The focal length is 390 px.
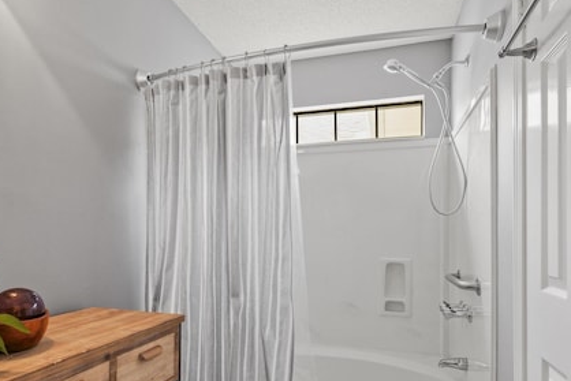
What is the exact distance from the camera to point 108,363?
1.01 m

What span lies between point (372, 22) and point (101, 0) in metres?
1.57

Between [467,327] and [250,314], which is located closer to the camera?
[250,314]

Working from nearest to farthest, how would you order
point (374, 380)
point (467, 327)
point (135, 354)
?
point (135, 354), point (467, 327), point (374, 380)

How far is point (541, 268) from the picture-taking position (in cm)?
112

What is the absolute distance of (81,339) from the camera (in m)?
1.02

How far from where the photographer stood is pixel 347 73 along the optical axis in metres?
3.12

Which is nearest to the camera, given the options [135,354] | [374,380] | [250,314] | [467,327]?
[135,354]

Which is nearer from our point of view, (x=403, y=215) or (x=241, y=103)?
(x=241, y=103)

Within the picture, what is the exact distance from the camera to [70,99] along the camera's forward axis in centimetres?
152

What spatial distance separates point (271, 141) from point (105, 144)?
0.72 m

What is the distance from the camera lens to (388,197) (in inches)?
108

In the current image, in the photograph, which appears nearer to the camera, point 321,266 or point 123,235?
point 123,235

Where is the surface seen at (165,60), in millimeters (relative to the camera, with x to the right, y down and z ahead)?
(-659, -700, 2182)

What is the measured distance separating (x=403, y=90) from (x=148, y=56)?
1840 millimetres

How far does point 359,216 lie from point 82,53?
193 centimetres

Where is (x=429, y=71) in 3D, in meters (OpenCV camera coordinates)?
(1.02, -0.84, 2.96)

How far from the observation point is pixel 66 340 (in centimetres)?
100

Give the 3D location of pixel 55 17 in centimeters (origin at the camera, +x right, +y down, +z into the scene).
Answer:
(-86, -64, 149)

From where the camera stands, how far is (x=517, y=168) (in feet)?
4.24

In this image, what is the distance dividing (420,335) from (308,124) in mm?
1810

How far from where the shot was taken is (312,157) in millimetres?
2910

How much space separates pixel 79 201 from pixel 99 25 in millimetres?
770
